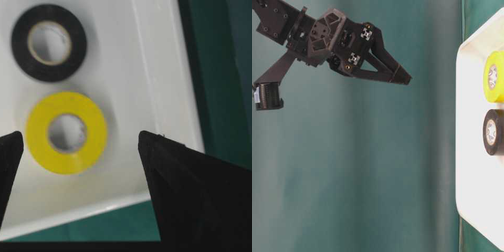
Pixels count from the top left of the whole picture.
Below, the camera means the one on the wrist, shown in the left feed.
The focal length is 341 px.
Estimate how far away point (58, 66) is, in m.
0.30
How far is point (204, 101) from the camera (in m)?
0.35
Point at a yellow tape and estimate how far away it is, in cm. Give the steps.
Location: (66, 132)
Opposite edges: (25, 132), (106, 132)
Apparent size = 106 - 25 = 81 px
Physical size ≈ 7.2 cm
Depth = focal length × physical size / apparent size = 341 × 7.2 / 81 = 30.3 cm
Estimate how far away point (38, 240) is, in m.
0.32
